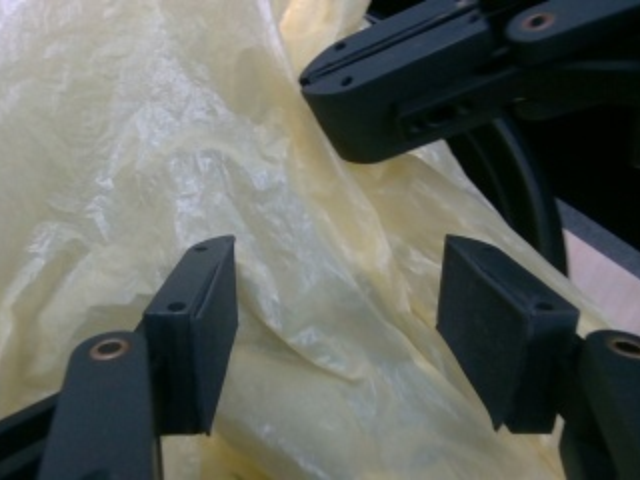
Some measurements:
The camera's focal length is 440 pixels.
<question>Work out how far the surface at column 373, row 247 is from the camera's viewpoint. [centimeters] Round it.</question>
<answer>I'd say 14 centimeters.</answer>
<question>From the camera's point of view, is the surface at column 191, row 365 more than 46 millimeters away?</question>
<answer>yes</answer>
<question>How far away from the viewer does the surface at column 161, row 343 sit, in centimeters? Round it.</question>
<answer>Depth: 7 centimeters.</answer>
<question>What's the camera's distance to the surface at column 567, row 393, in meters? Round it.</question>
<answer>Its depth is about 0.07 meters.</answer>
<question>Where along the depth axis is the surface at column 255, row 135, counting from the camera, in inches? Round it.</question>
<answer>The camera is 6 inches from the surface at column 255, row 135.</answer>
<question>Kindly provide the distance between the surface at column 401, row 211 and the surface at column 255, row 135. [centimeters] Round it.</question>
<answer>Straight line: 6 centimeters.</answer>
